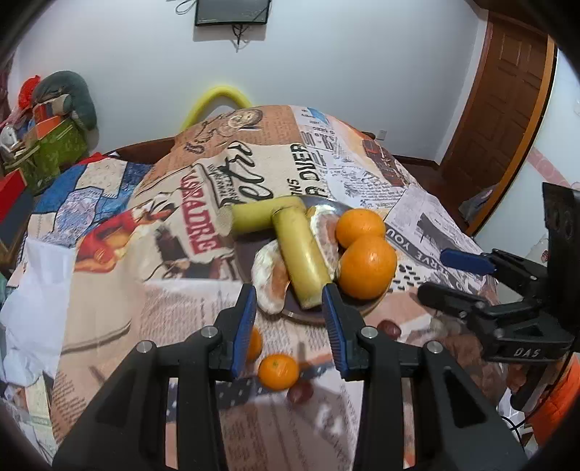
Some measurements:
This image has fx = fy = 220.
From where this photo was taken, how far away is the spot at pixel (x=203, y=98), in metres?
About 1.080 m
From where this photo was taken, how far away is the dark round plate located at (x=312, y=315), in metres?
About 0.201 m
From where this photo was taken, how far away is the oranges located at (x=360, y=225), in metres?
About 0.253 m
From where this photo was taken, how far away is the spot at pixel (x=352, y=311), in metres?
About 0.092 m
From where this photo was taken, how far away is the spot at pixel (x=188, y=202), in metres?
About 0.285 m
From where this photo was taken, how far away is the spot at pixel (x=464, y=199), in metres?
About 1.656 m
